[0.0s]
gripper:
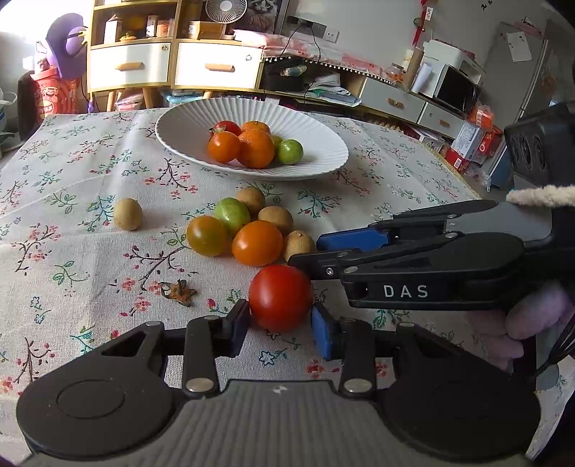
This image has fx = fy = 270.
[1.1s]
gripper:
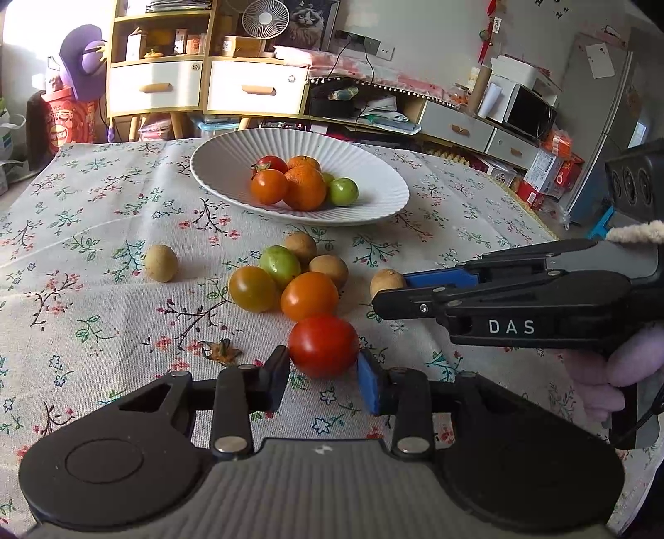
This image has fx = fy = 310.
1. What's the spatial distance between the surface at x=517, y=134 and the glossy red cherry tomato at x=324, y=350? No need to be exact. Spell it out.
One hundred eighty-five centimetres
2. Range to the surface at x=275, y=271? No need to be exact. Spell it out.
Twenty centimetres
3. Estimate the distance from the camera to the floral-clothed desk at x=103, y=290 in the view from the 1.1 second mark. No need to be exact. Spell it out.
Eighteen centimetres
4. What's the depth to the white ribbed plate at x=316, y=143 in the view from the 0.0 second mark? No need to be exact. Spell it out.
Thirty centimetres
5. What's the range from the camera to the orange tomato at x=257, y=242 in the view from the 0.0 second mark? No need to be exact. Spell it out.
Eighteen centimetres
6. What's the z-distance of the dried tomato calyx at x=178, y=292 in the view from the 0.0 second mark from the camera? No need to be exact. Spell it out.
Sixteen centimetres
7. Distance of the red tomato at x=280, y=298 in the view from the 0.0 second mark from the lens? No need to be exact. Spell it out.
Fourteen centimetres
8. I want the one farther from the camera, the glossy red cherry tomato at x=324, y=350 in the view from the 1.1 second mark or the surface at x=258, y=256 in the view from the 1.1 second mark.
The surface at x=258, y=256 in the view from the 1.1 second mark
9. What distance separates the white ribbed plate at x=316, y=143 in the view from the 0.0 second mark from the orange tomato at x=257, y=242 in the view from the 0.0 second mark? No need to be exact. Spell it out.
Eighteen centimetres
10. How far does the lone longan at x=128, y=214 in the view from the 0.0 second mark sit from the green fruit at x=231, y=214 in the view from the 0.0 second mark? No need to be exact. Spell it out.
Eight centimetres
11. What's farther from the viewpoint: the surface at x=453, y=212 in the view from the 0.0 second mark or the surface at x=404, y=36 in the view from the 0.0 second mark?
The surface at x=404, y=36 in the view from the 0.0 second mark
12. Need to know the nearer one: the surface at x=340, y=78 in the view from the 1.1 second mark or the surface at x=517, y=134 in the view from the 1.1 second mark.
The surface at x=340, y=78 in the view from the 1.1 second mark
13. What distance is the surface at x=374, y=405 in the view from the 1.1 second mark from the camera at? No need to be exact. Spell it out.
Ten centimetres
